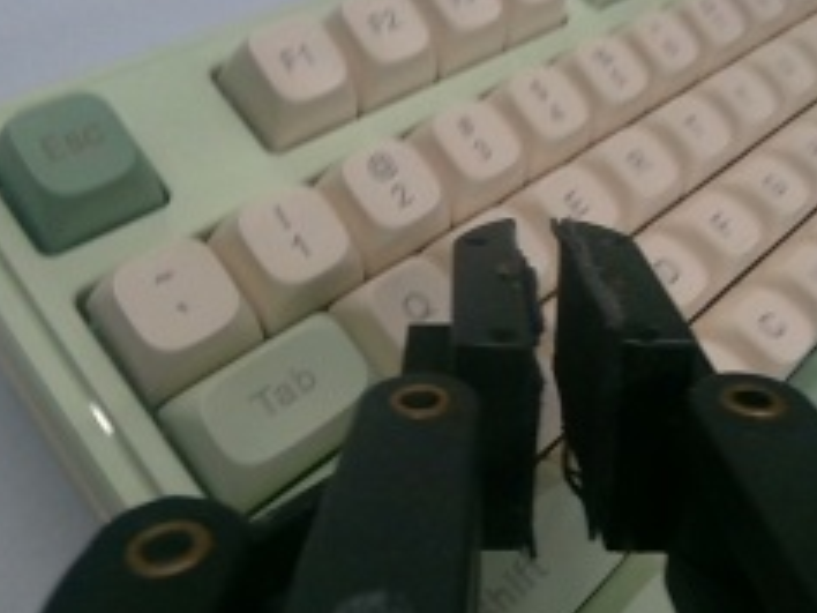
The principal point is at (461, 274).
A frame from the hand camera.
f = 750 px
1. Estimate the offset from the camera to the green Esc key in cm, expressed along x right, y down, z forward.
(-5.4, -1.5, 10.3)
